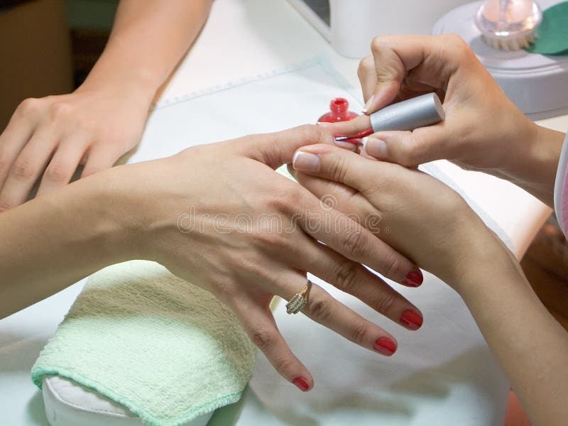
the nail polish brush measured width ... 0.6 in.
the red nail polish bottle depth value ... 25.1 in.
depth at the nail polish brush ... 21.3 in.
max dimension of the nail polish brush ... 2.3 in.
